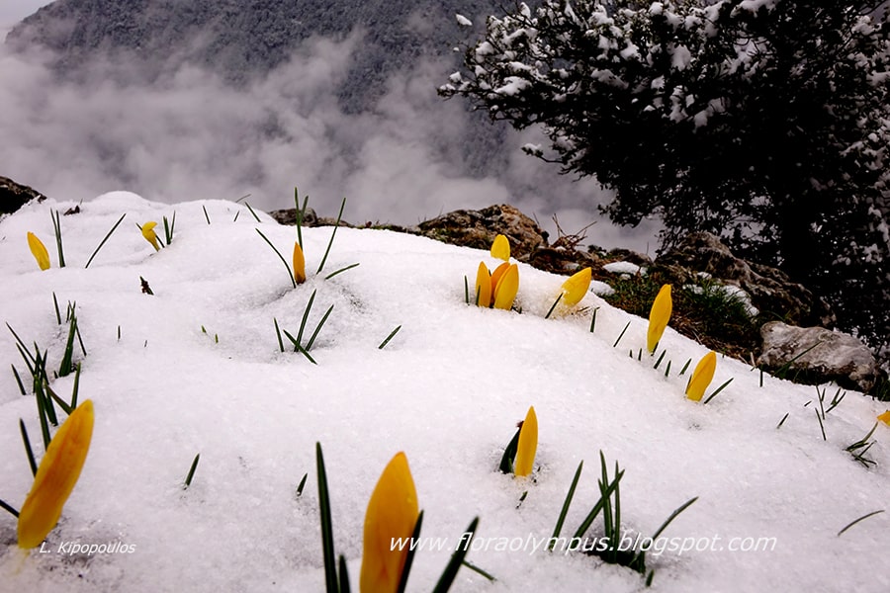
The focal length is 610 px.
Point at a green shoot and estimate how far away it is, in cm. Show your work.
Pixel: (566, 506)
Edge pixels: (550, 550), (582, 460)
Size in the image = √((582 - 550)² + (550 - 460)²) = 96 px
True size ≈ 3.4 cm
Distance from the camera = focal length × true size / size in the image = 610 × 3.4 / 96 = 21.6 cm
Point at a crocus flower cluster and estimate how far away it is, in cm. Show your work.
Pixel: (55, 476)
Edge pixels: (24, 548), (89, 401)
Size in the image = √((89 - 24)² + (548 - 401)²) = 161 px
True size ≈ 4.6 cm
Distance from the camera = focal length × true size / size in the image = 610 × 4.6 / 161 = 17.4 cm
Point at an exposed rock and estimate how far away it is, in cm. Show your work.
Pixel: (745, 278)
Edge pixels: (669, 250), (834, 317)
Size in the image = √((834 - 669)² + (317 - 250)²) = 178 px
True size ≈ 30.0 cm
Distance from the camera = focal length × true size / size in the image = 610 × 30.0 / 178 = 102.8 cm
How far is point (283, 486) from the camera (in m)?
0.23
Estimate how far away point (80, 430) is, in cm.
17.6
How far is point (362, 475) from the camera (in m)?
0.24
